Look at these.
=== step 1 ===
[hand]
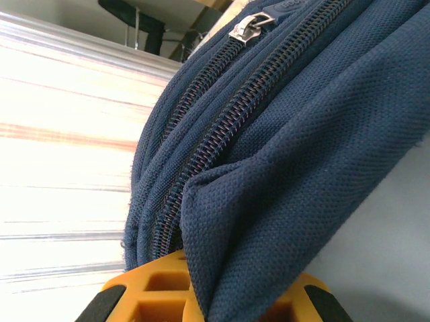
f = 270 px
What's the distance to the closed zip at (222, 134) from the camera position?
7 centimetres
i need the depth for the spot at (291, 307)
6 centimetres
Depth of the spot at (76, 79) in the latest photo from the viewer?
65 centimetres
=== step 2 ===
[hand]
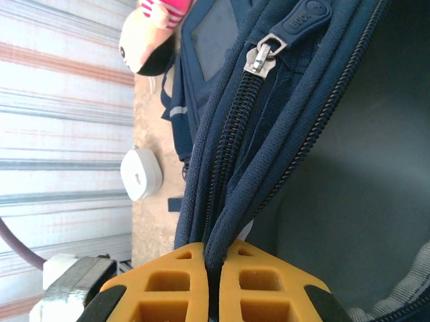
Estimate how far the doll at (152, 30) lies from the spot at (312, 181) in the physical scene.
37 centimetres
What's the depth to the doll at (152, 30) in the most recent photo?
44 centimetres
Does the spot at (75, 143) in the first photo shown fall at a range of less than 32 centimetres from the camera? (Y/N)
N
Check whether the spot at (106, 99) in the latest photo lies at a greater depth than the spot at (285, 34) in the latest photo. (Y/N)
Y
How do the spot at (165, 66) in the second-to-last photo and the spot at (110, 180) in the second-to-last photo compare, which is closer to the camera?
the spot at (110, 180) in the second-to-last photo
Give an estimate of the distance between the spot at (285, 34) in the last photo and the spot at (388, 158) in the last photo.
13 centimetres
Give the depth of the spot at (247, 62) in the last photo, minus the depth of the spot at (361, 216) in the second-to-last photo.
-13 centimetres
